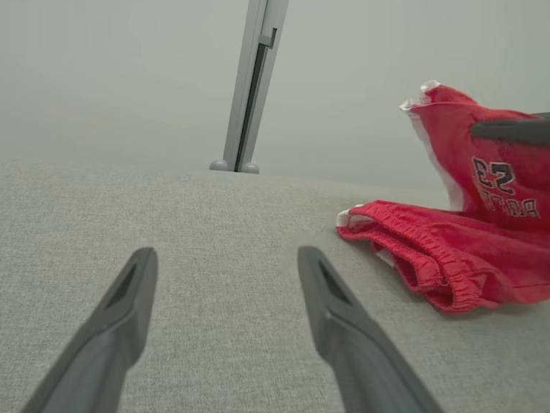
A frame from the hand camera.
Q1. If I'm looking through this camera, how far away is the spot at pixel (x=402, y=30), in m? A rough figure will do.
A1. 0.72

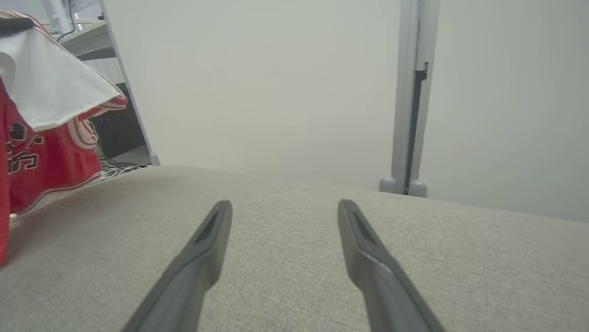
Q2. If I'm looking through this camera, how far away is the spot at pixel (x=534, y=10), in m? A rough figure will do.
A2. 0.45

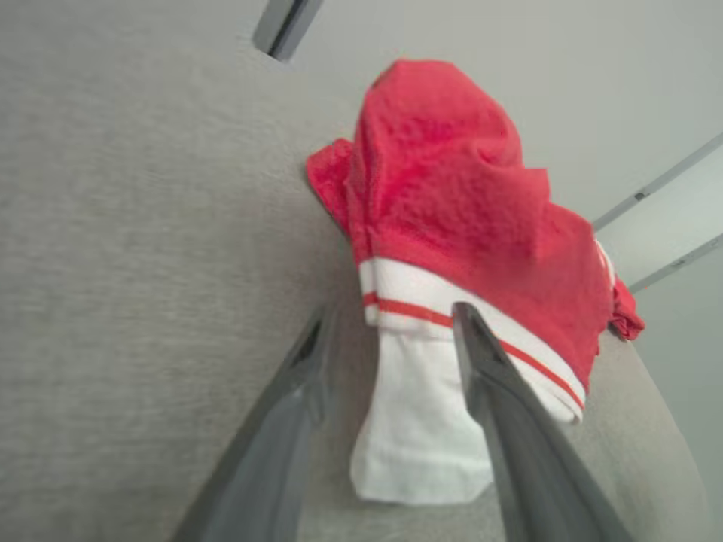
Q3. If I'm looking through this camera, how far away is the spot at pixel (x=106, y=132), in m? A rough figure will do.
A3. 0.16

